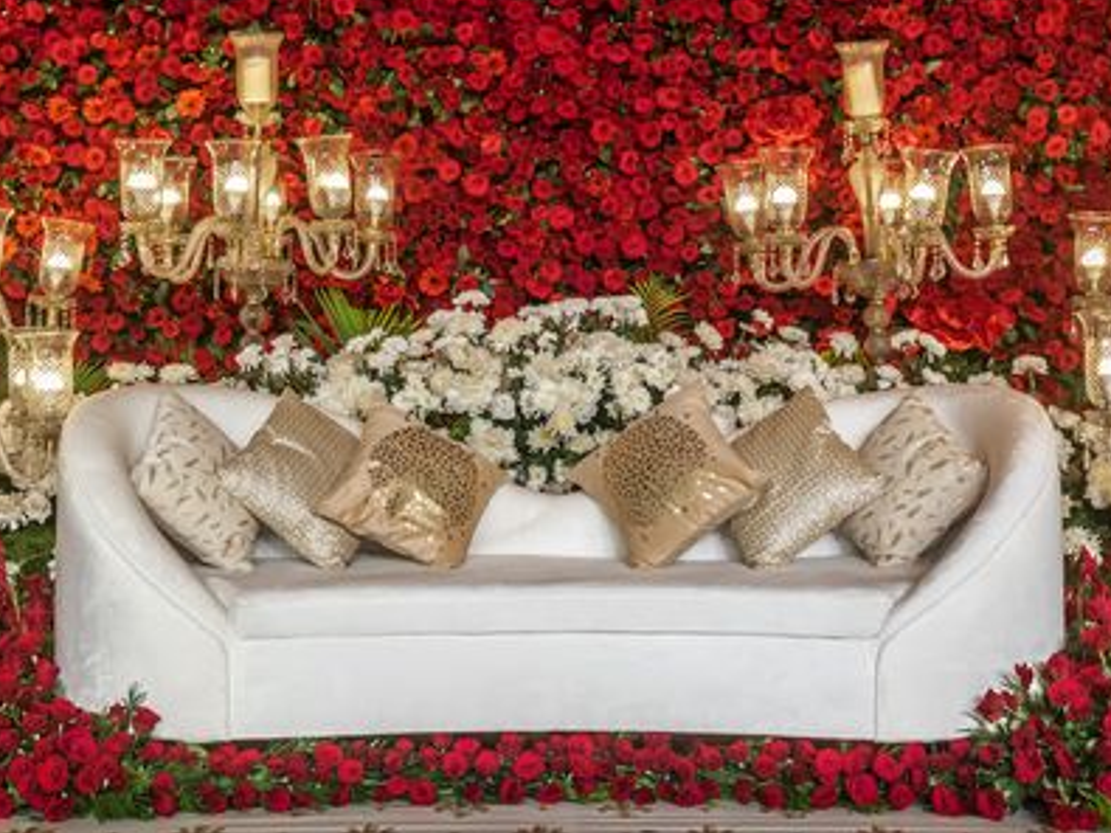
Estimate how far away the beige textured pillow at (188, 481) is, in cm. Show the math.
Edge pixels: (168, 392), (249, 570)
Physical size ≈ 42.1 cm
Size in pixels = √((249 - 168)² + (570 - 392)²) = 196 px
Focal length ≈ 1860 px
Distance = focal length × physical size / size in pixels = 1860 × 42.1 / 196 = 399.5 cm
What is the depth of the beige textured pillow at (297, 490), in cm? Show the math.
Edge pixels: (237, 452), (359, 545)
Physical size ≈ 33.2 cm
Size in pixels = √((359 - 237)² + (545 - 452)²) = 153 px
Distance = focal length × physical size / size in pixels = 1860 × 33.2 / 153 = 403.6 cm
